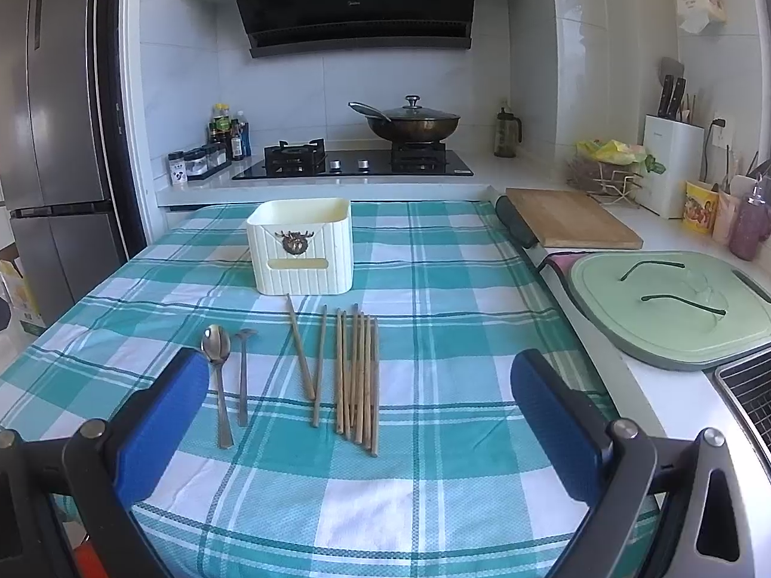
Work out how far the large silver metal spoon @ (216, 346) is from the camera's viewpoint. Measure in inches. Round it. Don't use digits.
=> Seventeen inches.
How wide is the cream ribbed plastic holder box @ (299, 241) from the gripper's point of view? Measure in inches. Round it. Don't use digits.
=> Six inches.
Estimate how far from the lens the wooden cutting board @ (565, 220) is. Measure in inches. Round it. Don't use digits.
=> Twenty-five inches.
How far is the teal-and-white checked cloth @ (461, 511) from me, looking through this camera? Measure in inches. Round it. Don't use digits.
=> Nine inches.
